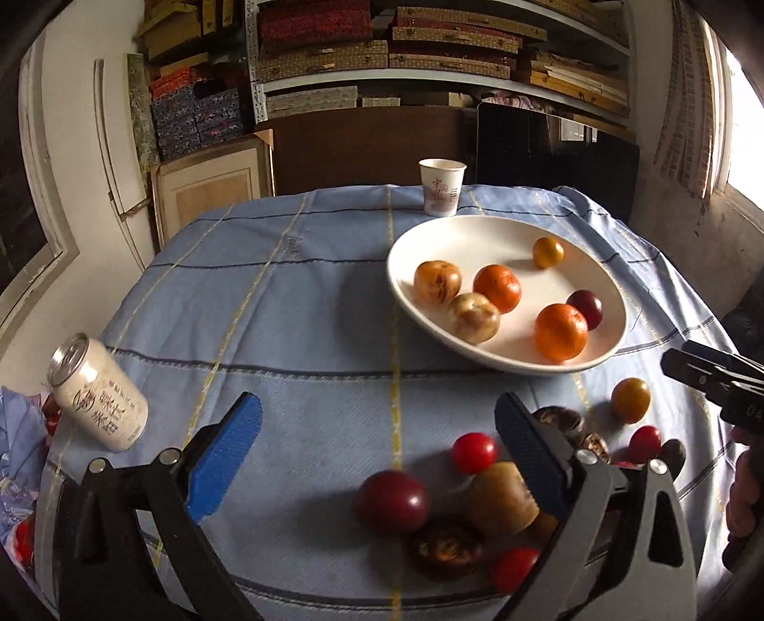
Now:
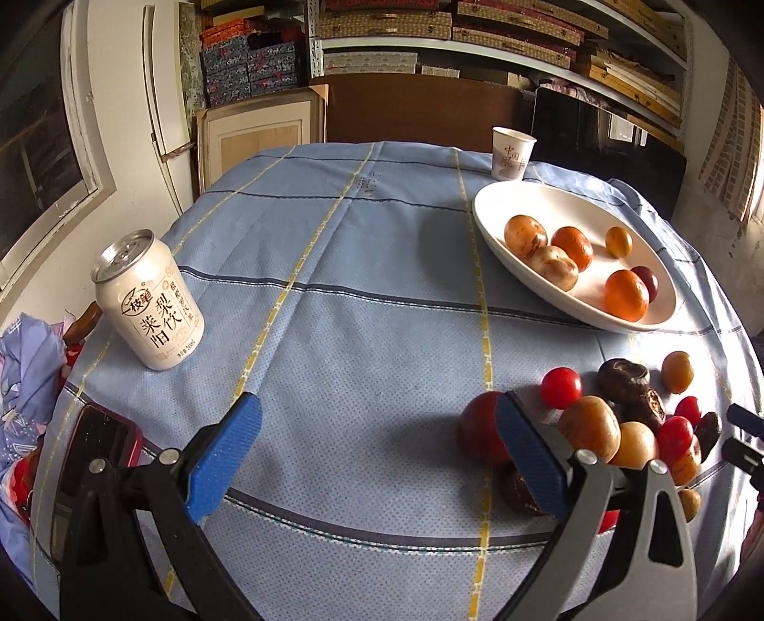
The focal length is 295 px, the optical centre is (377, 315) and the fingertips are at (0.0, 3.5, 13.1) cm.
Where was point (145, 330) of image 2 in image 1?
[96, 422]
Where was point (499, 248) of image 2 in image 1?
[407, 308]
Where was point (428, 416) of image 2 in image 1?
[334, 491]
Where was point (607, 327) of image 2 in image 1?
[536, 374]
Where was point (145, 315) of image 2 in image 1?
[93, 412]
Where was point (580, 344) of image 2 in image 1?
[507, 394]
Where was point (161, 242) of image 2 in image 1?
[97, 343]
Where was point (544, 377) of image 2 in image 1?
[454, 443]
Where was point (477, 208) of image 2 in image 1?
[389, 263]
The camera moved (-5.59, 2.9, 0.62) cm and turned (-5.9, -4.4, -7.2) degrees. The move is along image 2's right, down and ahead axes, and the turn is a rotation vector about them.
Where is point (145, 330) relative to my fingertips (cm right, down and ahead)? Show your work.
Match in image 1: (96, 422)
Lens distortion: too large to triangulate
Depth ≈ 14.5 cm
Right of the camera ≈ -14.9 cm
Down from the camera ≈ 1.0 cm
Offset = (right, down, depth) - fingertips = (-14.9, 1.0, 14.5) - (0.0, 3.5, 13.1) = (-14.9, -2.5, 1.4) cm
Between the fingers? no
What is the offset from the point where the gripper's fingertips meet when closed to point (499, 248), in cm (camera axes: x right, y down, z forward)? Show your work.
Match in image 1: (407, 308)
Lens distortion: too large to triangulate
Depth ≈ 21.7 cm
Right of the camera ≈ 9.7 cm
Down from the camera ≈ -5.3 cm
Offset = (right, down, depth) - fingertips = (9.7, -5.3, 21.7) - (0.0, 3.5, 13.1) = (9.7, -8.8, 8.6) cm
Between the fingers? no
